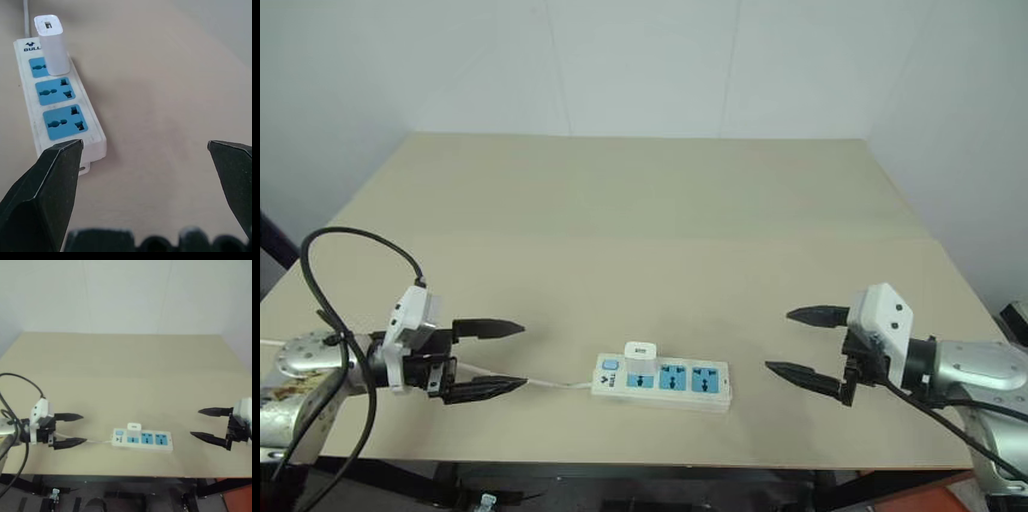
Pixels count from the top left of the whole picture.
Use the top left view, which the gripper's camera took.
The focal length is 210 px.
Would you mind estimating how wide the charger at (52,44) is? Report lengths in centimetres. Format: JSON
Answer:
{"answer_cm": 2.3}
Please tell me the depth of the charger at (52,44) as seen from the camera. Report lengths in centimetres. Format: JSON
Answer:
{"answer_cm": 20.5}
